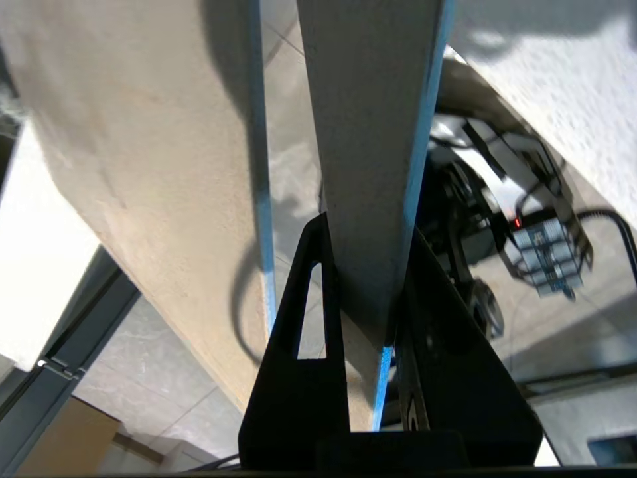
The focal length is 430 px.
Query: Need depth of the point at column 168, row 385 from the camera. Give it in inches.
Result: 80.3 in.
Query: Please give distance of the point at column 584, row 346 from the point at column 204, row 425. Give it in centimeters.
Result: 173.7 cm.
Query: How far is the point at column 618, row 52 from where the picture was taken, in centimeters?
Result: 24.8 cm.
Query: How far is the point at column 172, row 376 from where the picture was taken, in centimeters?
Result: 198.6 cm.
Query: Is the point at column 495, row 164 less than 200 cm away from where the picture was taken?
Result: Yep.
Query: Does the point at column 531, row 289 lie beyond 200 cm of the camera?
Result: Nope.
